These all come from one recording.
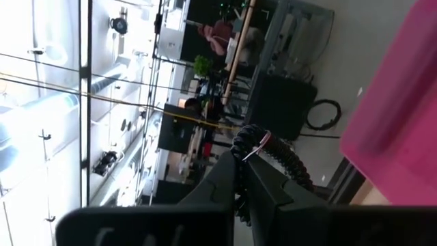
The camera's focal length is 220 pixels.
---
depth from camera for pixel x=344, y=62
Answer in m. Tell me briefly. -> 1.82m from the camera.
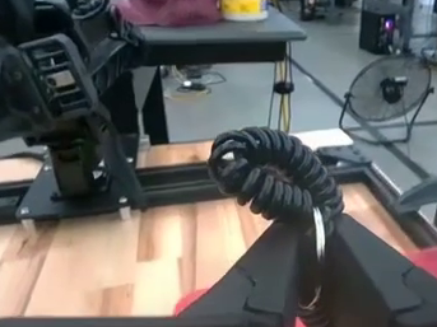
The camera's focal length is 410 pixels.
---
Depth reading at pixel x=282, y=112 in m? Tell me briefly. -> Maybe 1.14m.
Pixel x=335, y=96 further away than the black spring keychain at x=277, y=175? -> yep
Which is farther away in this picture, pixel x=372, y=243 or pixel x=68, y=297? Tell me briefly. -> The more distant is pixel x=68, y=297.
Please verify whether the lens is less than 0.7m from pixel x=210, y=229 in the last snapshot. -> yep
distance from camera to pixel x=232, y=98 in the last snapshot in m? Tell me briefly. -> Somewhere near 3.43m.
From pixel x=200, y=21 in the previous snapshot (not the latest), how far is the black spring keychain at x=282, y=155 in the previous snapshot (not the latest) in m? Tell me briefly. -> Approximately 3.46m.
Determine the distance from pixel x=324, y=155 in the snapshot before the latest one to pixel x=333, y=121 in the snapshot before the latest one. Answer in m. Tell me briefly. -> Roughly 0.28m in a straight line.
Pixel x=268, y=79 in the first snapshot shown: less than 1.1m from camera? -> nope
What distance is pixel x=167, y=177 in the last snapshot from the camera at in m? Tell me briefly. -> It's about 0.55m away.
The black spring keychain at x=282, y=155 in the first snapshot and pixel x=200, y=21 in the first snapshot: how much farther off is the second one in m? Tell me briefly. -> About 3.09m further away.
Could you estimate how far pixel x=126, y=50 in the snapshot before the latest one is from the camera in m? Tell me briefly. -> The camera is 3.68m from pixel x=126, y=50 in the snapshot before the latest one.
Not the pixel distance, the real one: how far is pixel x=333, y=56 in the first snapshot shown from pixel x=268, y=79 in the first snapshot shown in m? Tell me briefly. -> roughly 0.61m
